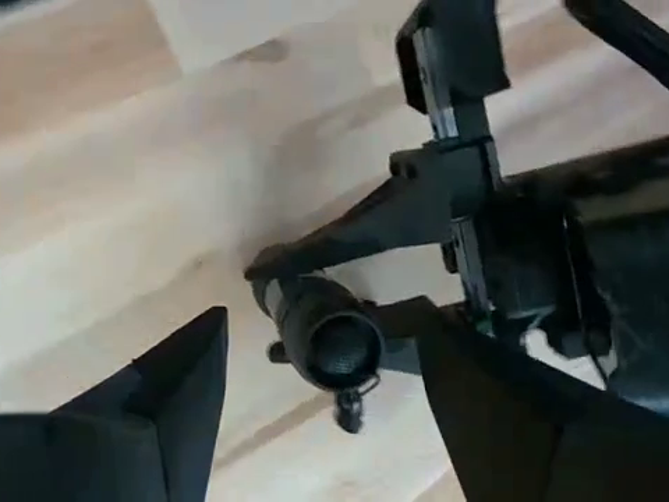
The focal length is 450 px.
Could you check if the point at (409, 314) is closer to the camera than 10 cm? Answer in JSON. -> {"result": false}
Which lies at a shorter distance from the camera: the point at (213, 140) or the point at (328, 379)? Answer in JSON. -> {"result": "point at (328, 379)"}
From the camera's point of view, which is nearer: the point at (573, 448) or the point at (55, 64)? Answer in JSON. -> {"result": "point at (573, 448)"}
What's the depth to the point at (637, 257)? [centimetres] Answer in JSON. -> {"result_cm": 12.8}
